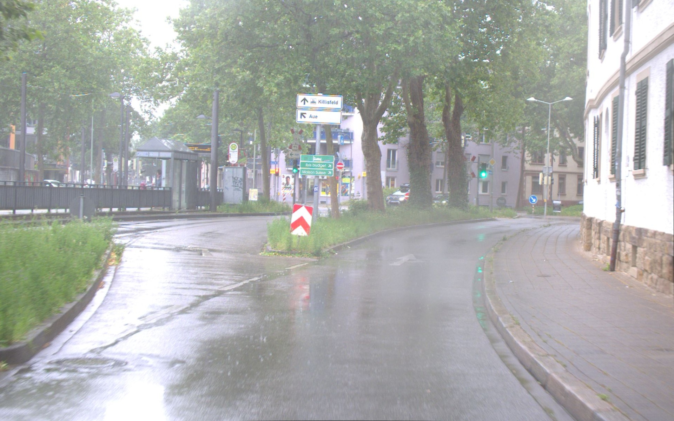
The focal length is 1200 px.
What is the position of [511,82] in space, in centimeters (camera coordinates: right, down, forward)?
(992, -689, 6758)

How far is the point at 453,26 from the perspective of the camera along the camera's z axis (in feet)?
153

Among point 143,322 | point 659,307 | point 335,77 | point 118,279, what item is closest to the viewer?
point 143,322

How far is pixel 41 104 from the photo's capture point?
257 ft

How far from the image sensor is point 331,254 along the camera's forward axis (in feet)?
98.0

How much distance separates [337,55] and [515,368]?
30.9m

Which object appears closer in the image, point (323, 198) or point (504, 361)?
point (504, 361)

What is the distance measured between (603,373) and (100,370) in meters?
4.14

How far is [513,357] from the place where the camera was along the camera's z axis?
11408 millimetres

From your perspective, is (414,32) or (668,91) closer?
(668,91)

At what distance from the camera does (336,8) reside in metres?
38.4

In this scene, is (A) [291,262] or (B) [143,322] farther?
(A) [291,262]

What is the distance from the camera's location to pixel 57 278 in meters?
12.7

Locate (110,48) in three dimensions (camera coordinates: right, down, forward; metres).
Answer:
(-14.87, -10.43, 79.81)

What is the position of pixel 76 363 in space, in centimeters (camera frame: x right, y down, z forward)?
(-224, 136, 1043)

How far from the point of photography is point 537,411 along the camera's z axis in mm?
8585

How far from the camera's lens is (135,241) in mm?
23882

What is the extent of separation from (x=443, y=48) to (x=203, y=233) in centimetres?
1158

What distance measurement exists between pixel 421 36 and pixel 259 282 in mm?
11877

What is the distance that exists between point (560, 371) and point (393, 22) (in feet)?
110

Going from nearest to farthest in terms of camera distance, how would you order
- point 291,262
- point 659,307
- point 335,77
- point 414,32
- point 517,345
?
point 517,345 → point 659,307 → point 291,262 → point 335,77 → point 414,32

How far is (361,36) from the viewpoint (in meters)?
39.5

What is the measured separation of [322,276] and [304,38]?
8.43 meters
